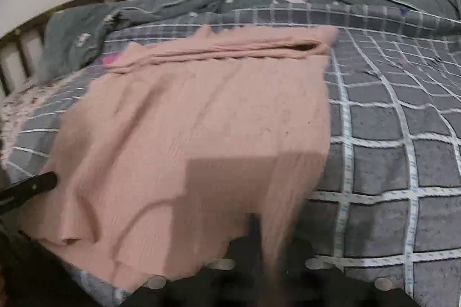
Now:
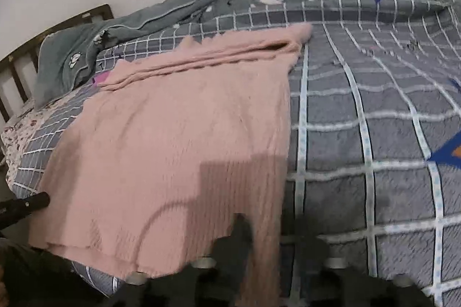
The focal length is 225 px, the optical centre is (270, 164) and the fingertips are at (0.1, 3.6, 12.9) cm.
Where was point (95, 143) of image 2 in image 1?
[96, 129]
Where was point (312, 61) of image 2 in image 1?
[343, 67]
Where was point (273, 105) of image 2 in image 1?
[311, 111]
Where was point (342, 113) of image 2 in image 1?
[386, 129]
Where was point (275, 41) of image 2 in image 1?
[305, 41]
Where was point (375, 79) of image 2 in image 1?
[414, 95]
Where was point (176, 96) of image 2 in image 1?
[192, 86]
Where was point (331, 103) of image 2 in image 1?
[373, 116]
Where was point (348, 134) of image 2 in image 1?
[394, 155]
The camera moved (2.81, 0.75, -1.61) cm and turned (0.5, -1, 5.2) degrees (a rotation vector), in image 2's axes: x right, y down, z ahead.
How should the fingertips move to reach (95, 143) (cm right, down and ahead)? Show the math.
Match in image 1: (96, 129)
Lens distortion: too large to triangulate
Depth by eye ≈ 19.9 cm
Right of the camera ≈ -20.1 cm
Down from the camera ≈ -2.3 cm
From the fingertips = (right, down, depth) - fingertips = (-20.1, -2.3, 19.9) - (0.1, 3.6, 12.9) = (-20.2, -5.9, 7.0) cm
Between the fingers? no
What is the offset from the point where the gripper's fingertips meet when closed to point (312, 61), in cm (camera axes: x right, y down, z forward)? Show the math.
Match in image 1: (343, 67)
Lens distortion: too large to triangulate
Depth by eye ≈ 26.0 cm
Right of the camera ≈ 5.3 cm
Down from the camera ≈ -13.0 cm
From the fingertips = (right, down, depth) - fingertips = (5.3, -13.0, 26.0) - (0.1, 3.6, 12.9) = (5.2, -16.6, 13.1) cm
Between the fingers? no
